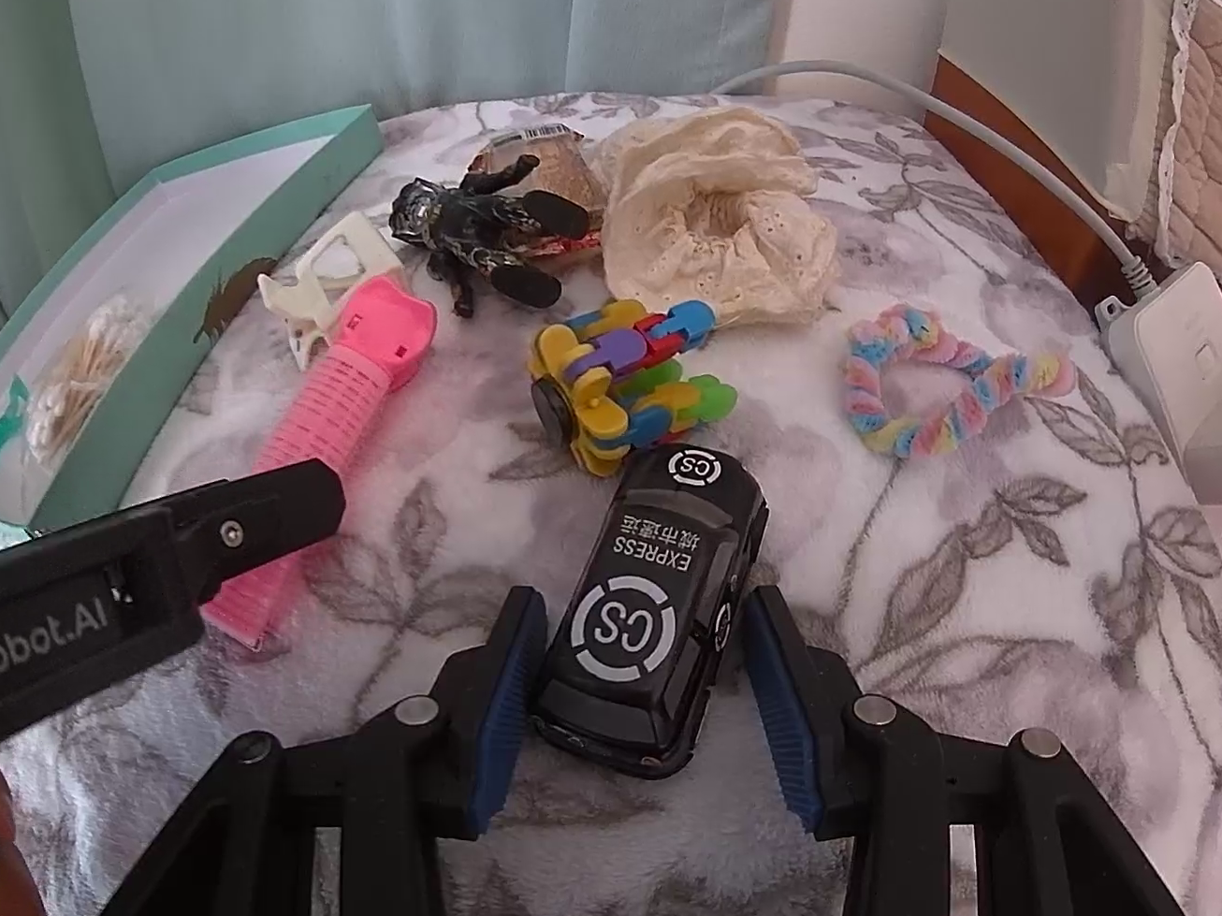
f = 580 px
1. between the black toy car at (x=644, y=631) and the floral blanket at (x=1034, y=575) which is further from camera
floral blanket
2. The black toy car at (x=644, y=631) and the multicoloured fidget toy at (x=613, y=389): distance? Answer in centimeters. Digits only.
5.7
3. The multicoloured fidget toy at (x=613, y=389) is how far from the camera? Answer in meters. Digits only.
0.131
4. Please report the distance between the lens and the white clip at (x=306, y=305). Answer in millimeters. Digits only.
163
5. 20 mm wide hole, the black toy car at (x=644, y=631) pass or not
No.
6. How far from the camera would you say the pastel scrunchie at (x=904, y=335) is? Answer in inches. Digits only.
5.9
